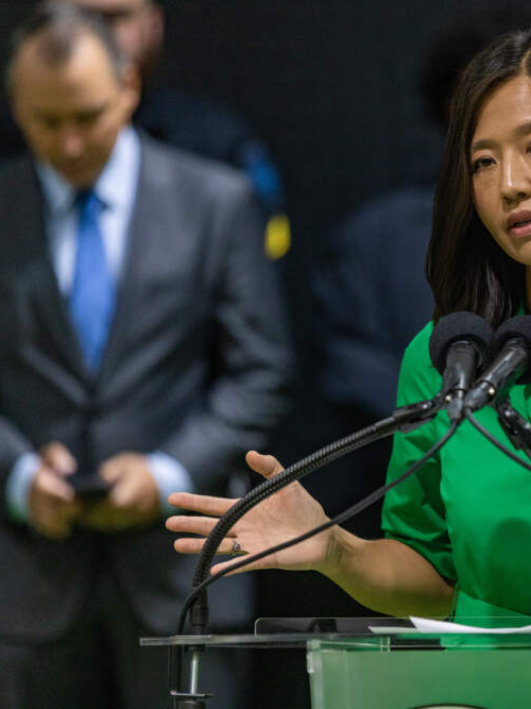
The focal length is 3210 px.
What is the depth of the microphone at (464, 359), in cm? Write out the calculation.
Edge pixels: (487, 321), (447, 413)
Real span across the line of sight: about 11.0 cm
Apparent span = sqrt((487 - 447)^2 + (413 - 321)^2) = 100 px
Depth = focal length * real span / apparent span = 3210 * 11.0 / 100 = 353.1 cm
